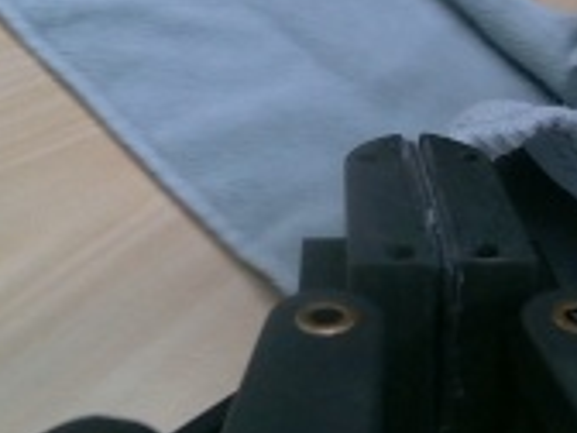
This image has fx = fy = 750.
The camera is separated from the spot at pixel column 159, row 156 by 27.6 centimeters.
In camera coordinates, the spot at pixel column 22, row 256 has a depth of 23.2 centimeters.
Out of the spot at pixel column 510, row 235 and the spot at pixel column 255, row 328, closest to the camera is the spot at pixel column 510, row 235.
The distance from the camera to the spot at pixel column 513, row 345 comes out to 7.3 centimeters.
